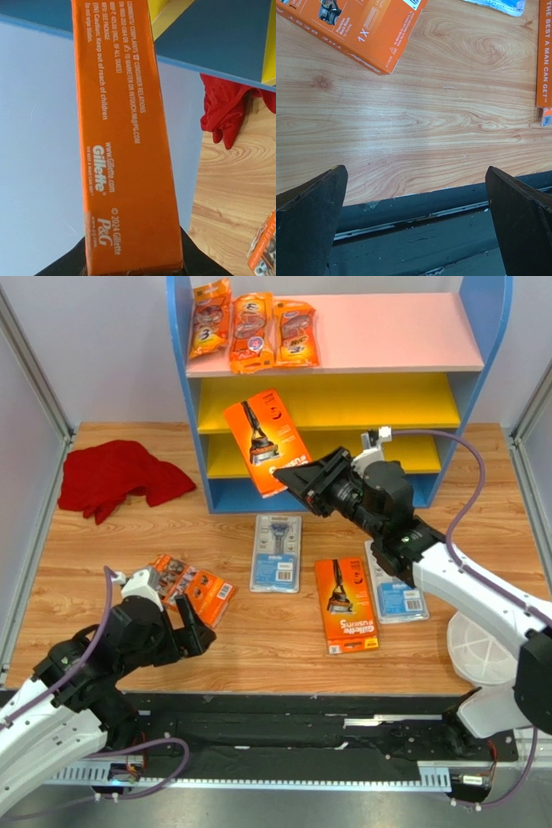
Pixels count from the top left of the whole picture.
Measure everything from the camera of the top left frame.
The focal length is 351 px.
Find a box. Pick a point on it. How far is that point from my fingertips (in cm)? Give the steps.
Where the fingertips would meet: at (134, 228), depth ≈ 14.9 cm
Box: at (123, 133), depth ≈ 10.0 cm
Ahead = object depth − fingertip depth = 10.0 − 14.9 = -4.9 cm
Right of the fingertips ≈ -0.3 cm
Down from the fingertips ≈ -3.3 cm
Total distance = √(ahead² + right² + down²) = √((-4.9)² + (-0.3)² + (-3.3)²) = 5.9 cm
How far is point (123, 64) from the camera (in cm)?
10.6
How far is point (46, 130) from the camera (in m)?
0.699
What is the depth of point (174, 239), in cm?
9.3
